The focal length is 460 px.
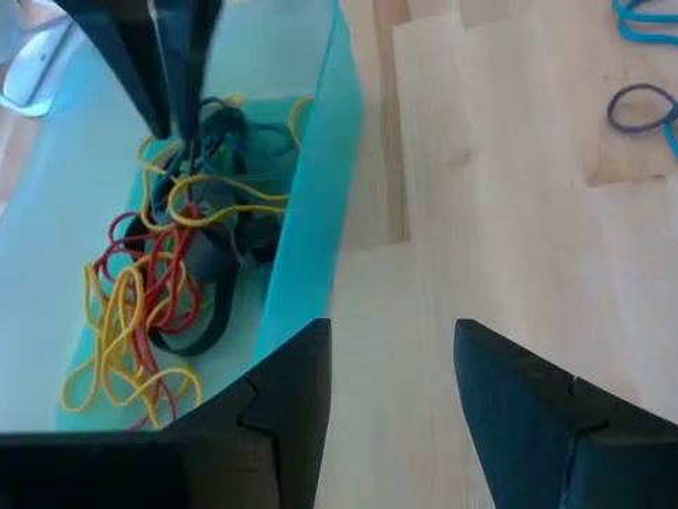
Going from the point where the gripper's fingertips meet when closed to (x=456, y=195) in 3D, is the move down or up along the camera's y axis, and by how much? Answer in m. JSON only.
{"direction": "up", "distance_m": 0.051}

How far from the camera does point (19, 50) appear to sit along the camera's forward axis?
42.8 cm

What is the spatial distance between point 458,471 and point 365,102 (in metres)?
0.21

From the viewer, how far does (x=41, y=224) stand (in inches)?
13.68

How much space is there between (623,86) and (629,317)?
0.12m

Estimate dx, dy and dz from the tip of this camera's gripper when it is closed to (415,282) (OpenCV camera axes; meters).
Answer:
(0.025, -0.006, 0.120)

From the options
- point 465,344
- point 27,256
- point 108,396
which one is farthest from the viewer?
point 27,256

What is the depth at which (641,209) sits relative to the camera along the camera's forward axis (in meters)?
0.20

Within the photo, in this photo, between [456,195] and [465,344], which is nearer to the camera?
[465,344]

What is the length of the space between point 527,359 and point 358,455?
0.15 m

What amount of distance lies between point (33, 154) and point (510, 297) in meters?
0.39

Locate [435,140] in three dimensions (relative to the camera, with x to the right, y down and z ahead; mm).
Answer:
(54, -64, 255)

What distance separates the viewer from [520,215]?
223mm

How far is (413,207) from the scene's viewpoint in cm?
24.6

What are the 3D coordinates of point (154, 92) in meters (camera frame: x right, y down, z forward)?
(-0.082, -0.072, 0.207)

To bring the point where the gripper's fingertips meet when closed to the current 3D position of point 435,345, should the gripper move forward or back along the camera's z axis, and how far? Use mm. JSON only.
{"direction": "forward", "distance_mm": 106}

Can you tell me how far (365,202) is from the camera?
25.7 cm

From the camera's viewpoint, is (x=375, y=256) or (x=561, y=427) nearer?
(x=561, y=427)

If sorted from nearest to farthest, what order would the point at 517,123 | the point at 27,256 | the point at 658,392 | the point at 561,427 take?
the point at 561,427
the point at 658,392
the point at 517,123
the point at 27,256

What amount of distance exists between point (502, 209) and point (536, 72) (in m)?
0.09

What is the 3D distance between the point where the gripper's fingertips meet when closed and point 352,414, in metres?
0.12

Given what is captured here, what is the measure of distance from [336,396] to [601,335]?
122mm

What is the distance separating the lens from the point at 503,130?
24.3 centimetres

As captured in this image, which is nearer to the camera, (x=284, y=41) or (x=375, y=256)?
(x=375, y=256)

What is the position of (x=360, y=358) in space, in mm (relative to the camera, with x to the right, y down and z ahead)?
(11, 51, 225)

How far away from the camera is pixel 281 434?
0.06 m

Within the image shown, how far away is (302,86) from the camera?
29.5 cm
